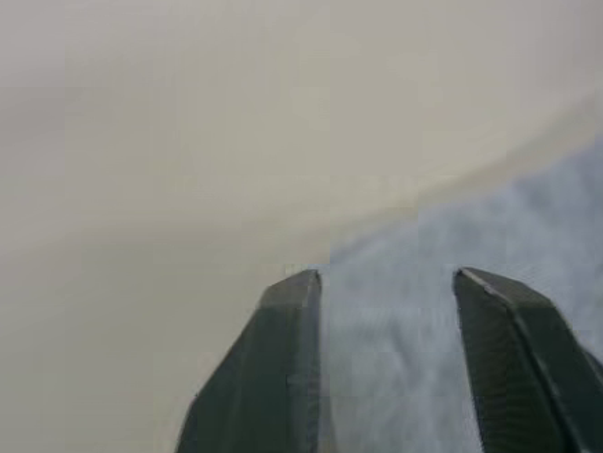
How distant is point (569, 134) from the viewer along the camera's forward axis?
0.571 ft

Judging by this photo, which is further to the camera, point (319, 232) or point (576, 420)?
point (319, 232)

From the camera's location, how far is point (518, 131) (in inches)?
6.91

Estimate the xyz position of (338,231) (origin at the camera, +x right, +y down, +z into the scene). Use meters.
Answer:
(0.011, 0.002, 0.165)

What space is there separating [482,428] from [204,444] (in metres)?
0.05

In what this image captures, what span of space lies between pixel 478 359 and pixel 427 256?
76 millimetres

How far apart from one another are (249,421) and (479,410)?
0.04 meters

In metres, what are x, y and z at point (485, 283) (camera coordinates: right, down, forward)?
(0.029, 0.009, 0.084)

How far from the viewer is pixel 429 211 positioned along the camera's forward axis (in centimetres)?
16.6

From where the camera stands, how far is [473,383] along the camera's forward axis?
0.285ft

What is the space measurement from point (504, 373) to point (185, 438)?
0.139 feet

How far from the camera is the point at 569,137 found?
0.570ft

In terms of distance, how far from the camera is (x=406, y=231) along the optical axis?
164 millimetres

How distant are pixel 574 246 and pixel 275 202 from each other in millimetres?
91

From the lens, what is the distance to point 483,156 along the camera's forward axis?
0.567ft

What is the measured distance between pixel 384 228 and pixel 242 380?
0.10m

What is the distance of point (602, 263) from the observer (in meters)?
0.15

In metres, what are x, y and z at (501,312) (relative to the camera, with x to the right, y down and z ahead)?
(0.028, 0.012, 0.074)

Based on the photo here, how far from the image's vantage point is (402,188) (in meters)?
0.17
